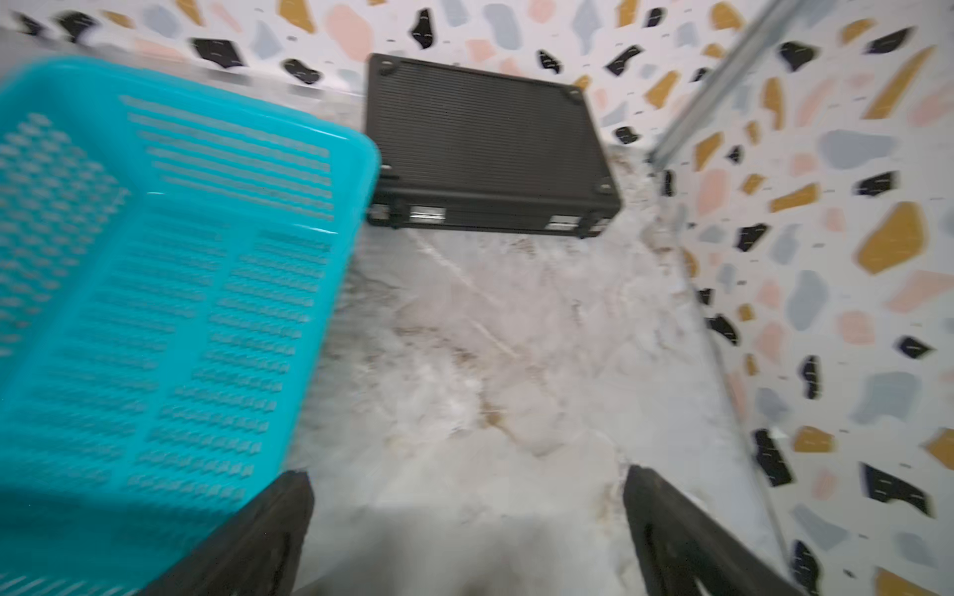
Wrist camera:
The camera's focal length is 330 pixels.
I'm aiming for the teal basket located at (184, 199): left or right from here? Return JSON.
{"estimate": "left"}
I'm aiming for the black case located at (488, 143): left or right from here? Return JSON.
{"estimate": "right"}
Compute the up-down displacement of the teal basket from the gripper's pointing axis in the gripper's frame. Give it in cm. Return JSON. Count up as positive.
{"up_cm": 1.9}
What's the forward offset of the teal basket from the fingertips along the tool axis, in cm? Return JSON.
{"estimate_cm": 27.3}
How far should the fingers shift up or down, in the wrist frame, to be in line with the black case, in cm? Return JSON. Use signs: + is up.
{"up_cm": 6.2}
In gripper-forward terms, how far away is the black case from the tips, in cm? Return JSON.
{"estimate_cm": 35.2}
